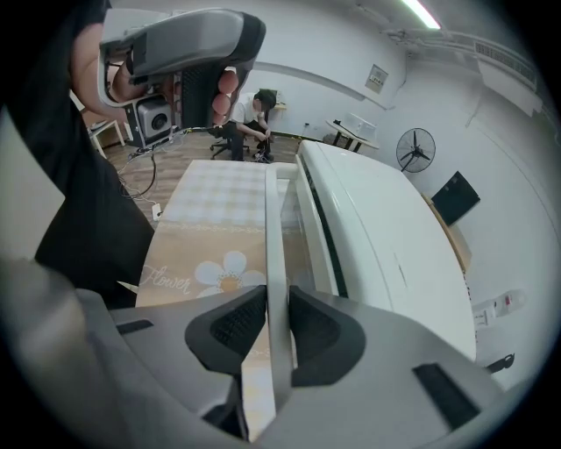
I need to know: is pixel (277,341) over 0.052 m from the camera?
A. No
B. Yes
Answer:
B
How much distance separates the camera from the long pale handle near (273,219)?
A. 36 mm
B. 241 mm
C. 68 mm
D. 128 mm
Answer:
D
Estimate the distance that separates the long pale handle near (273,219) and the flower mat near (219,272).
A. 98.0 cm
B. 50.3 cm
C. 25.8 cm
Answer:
C
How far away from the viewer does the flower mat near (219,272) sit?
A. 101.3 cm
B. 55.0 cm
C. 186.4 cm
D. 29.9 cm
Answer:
D
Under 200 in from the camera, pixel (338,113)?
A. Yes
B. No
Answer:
A
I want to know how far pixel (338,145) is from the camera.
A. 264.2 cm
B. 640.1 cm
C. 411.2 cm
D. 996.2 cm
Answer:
A
